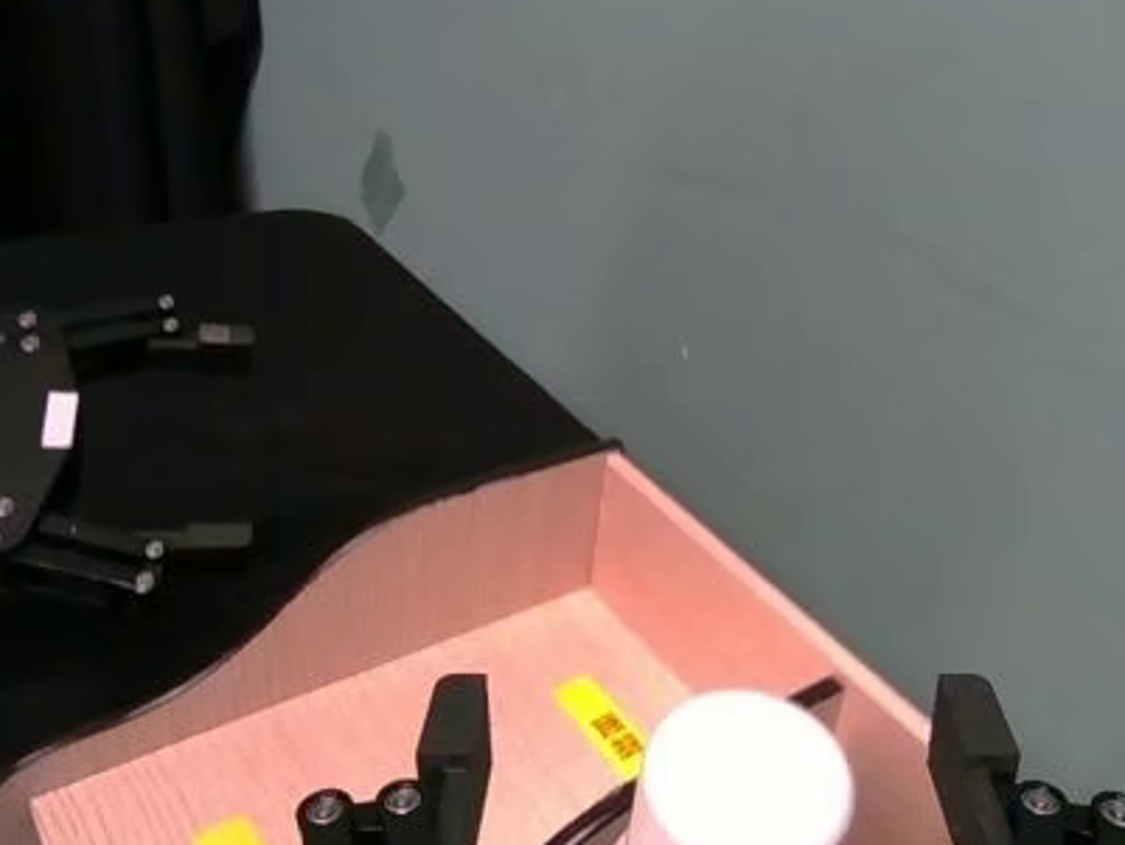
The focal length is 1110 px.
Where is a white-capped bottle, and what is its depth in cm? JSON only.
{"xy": [739, 807], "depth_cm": 17.4}
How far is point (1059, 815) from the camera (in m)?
0.14
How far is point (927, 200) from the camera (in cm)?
40.7
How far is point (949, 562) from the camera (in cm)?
43.5
